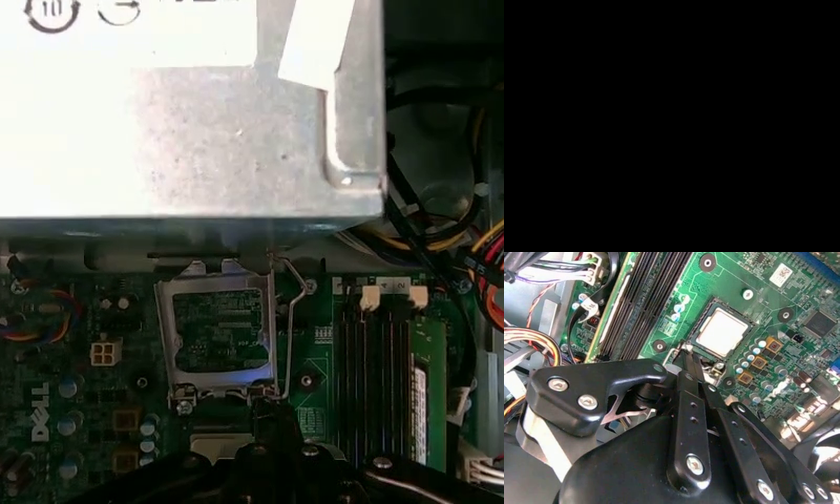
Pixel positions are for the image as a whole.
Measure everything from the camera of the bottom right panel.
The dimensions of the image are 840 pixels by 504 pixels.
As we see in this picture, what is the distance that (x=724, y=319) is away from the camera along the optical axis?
0.165 m

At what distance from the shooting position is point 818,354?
18.5 cm

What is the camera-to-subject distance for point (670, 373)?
0.123 metres

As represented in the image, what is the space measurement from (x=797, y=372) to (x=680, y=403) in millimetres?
157

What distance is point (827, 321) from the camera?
0.166 m

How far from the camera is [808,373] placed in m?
0.195

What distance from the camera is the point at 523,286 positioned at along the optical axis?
0.173 meters

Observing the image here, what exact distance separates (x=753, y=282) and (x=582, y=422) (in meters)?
0.154

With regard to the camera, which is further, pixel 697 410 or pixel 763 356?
pixel 763 356

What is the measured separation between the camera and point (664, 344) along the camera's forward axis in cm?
18.5

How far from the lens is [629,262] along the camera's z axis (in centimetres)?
12.4

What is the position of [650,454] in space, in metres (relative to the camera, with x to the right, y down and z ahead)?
(-0.007, 0.025, 0.068)

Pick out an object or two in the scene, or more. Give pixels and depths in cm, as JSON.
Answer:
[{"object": "green motherboard", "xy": [750, 288], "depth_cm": 15.9}, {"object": "cpu", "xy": [724, 331], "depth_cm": 17.0}]

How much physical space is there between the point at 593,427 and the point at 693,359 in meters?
0.097

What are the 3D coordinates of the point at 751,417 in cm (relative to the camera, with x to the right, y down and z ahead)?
(4.6, 2.3, 11.8)

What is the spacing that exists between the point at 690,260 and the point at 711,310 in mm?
39

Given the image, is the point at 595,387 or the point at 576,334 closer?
the point at 595,387

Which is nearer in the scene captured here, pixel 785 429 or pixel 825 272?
pixel 825 272
